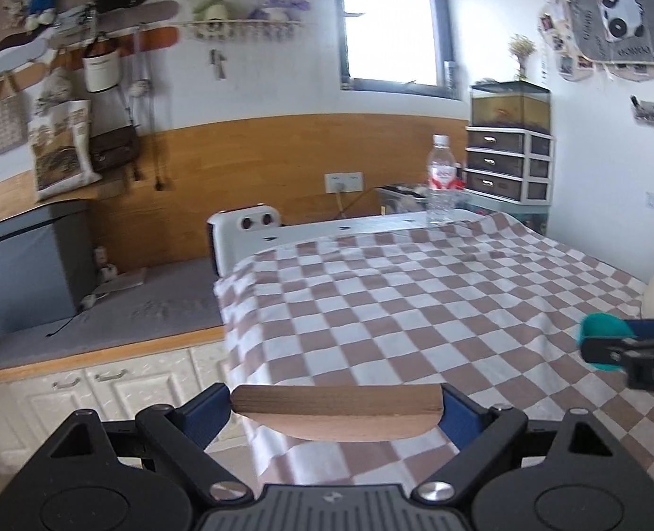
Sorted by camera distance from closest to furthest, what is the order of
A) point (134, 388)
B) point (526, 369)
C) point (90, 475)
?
point (90, 475)
point (526, 369)
point (134, 388)

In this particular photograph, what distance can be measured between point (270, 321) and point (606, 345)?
34.5 cm

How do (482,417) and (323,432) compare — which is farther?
(323,432)

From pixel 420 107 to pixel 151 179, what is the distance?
1221 mm

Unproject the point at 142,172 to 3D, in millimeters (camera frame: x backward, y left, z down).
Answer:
(-1207, 710, -379)

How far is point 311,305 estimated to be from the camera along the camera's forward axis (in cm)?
44.6

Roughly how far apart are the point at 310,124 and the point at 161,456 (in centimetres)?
145.0

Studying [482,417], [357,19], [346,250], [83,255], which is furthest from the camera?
[357,19]

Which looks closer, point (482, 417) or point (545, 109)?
point (482, 417)

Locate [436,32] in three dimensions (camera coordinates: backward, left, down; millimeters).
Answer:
(-1491, -557, -1237)

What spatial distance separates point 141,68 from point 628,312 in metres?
1.584

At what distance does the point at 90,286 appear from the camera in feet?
3.583

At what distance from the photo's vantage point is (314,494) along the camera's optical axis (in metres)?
0.056

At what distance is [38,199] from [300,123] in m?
1.110

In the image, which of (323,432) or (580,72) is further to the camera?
(580,72)

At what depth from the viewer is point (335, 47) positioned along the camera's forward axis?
1.315 m

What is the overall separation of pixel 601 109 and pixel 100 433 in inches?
56.43

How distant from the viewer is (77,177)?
1037 millimetres

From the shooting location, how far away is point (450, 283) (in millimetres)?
492

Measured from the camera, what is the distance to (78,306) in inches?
37.77

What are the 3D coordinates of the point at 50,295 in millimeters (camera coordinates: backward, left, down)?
(-886, 898, 65)

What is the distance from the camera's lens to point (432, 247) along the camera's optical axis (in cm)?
64.1

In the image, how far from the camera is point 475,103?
50.43 inches
